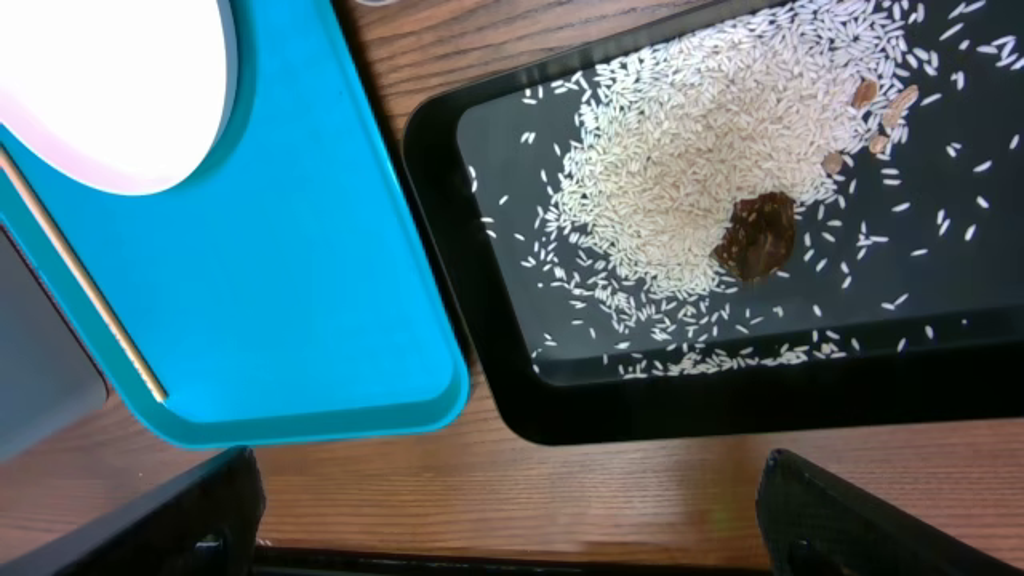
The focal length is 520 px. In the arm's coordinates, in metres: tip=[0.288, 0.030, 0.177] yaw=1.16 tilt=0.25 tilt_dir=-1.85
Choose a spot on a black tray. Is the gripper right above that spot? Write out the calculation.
Black tray: at (948, 381)
Spot straight below the gripper: (600, 197)
Gap right in the picture ≈ 0.165 m
Gap up in the picture ≈ -0.069 m
Picture right, in the arm's axes = (cos(yaw), sin(yaw)) = (cos(1.16), sin(1.16)) = (0.399, 0.917)
Picture up, in the arm's axes = (-sin(yaw), cos(yaw)) = (-0.917, 0.399)
Move = gap right × picture right + gap up × picture up = 0.165 × (0.399, 0.917) + (-0.069) × (-0.917, 0.399) = (0.129, 0.124) m
New position = tip + move = (0.288, 0.030) + (0.129, 0.124) = (0.417, 0.154) m
Distance to move = √(0.129² + 0.124²) = 0.179 m
Lined up (within 0.02 m)? 0.179 ≥ 0.02, so no
